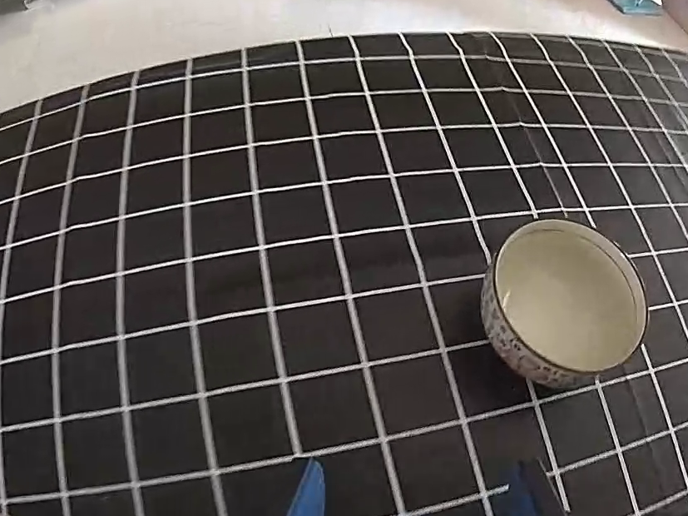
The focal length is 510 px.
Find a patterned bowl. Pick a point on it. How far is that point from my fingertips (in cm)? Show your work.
Where the fingertips would meet: at (410, 468), depth ≈ 13.1 cm
Patterned bowl: at (564, 298), depth ≈ 30.1 cm
Ahead = object depth - fingertip depth = 30.1 - 13.1 = 17.0 cm
Right of the fingertips ≈ 9.3 cm
Down from the fingertips ≈ -5.7 cm
Distance = √(ahead² + right² + down²) = √(17.0² + 9.3² + (-5.7)²) = 20.2 cm
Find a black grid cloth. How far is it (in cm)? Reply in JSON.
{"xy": [93, 313], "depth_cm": 29.4}
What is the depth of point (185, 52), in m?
0.973
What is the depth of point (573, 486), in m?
0.311
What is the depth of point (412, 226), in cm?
36.1
